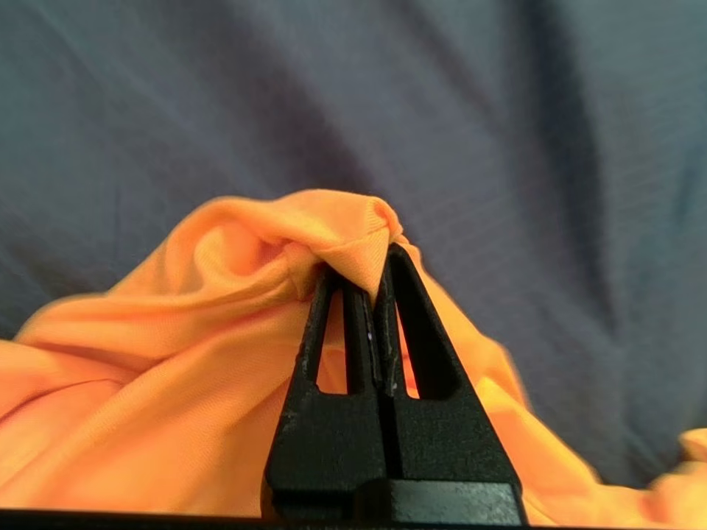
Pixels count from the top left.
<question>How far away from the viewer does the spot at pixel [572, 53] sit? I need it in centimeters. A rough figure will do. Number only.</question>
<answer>22</answer>
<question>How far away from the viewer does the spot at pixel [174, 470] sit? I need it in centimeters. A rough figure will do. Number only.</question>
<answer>13</answer>
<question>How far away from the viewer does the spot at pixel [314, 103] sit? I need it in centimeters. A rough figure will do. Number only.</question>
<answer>18</answer>
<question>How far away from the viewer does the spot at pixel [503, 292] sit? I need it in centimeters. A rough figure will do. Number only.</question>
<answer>21</answer>
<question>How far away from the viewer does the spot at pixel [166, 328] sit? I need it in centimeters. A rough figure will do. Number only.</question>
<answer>13</answer>
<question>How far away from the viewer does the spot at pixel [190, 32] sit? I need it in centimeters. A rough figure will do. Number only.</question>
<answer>16</answer>
